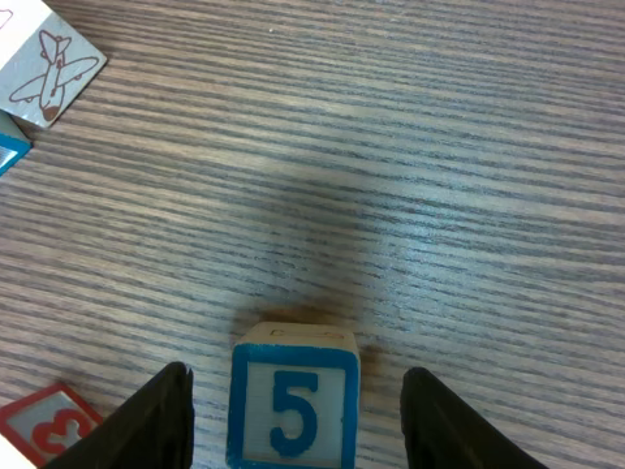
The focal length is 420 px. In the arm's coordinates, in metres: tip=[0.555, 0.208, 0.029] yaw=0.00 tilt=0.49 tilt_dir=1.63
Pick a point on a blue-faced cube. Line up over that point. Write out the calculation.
Blue-faced cube: pixel (294, 383)
Going straight down, the gripper lands at: (306, 387)
Offset right in the image ~ -0.003 m
Offset up in the image ~ 0.001 m
Image right, in the arm's axes = (cos(yaw), sin(yaw)) = (cos(0.00), sin(0.00)) = (1.000, 0.000)
Image up, in the arm's axes = (-sin(yaw), cos(yaw)) = (0.000, 1.000)
Move = offset right * image right + offset up * image up = -0.003 * (1.000, 0.000) + 0.001 * (0.000, 1.000) = (-0.003, 0.001) m
New position = tip + move = (0.555, 0.208) + (-0.003, 0.001) = (0.552, 0.209) m
Length of the move = sqrt((-0.003)**2 + 0.001**2) = 0.003 m
Lined up before the move (within 0.02 m)? 0.003 < 0.02, so yes
